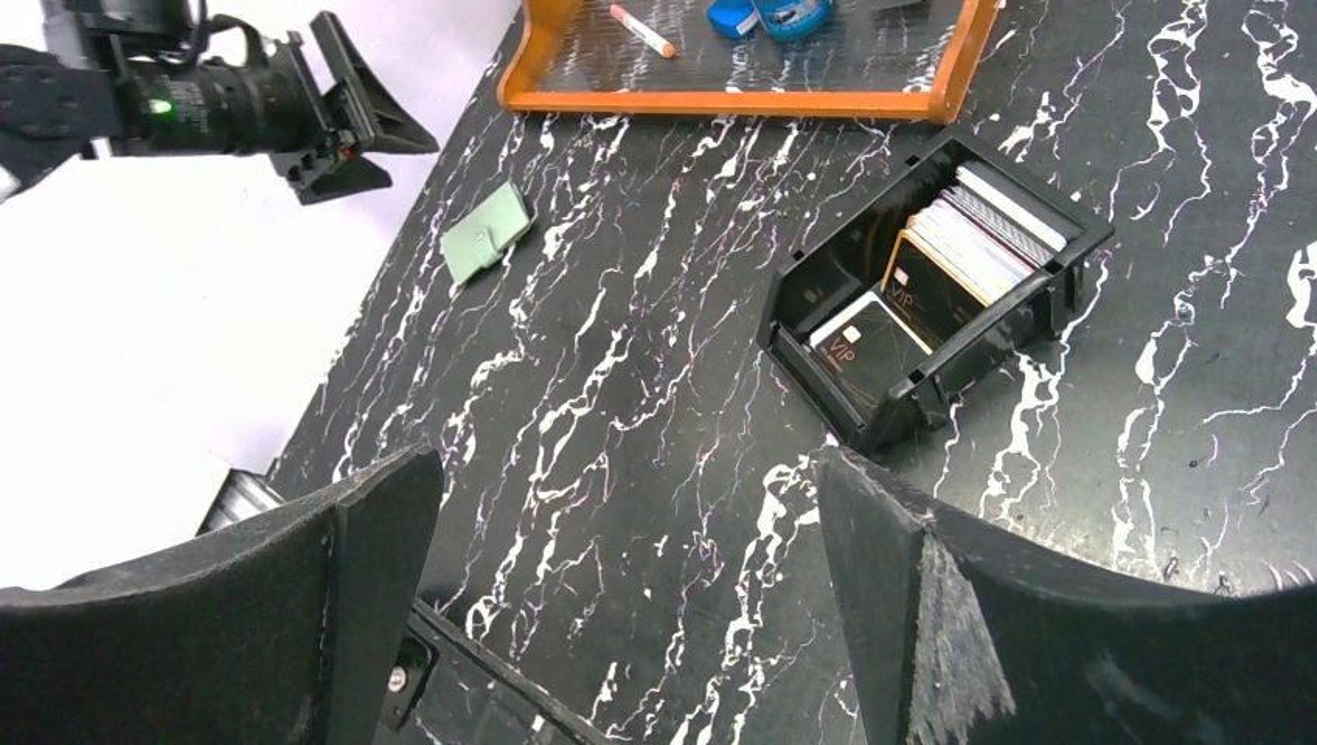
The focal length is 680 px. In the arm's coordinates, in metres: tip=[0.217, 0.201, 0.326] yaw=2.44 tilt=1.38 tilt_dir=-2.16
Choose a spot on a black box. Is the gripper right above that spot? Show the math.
Black box: pixel (830, 275)
Going straight down, the gripper lands at: (911, 619)
Offset right in the image ≈ -0.005 m
Offset up in the image ≈ 0.215 m
Image right, in the arm's axes = (cos(yaw), sin(yaw)) = (cos(2.44), sin(2.44)) = (-0.764, 0.645)
Image up, in the arm's axes = (-sin(yaw), cos(yaw)) = (-0.645, -0.764)
Move = offset right × image right + offset up × image up = -0.005 × (-0.764, 0.645) + 0.215 × (-0.645, -0.764) = (-0.135, -0.167) m
Target = tip + move = (0.217, 0.201) + (-0.135, -0.167) = (0.082, 0.034) m
Length of the move = √((-0.135)² + (-0.167)²) = 0.215 m
Lined up (within 0.02 m)? 0.215 ≥ 0.02, so no
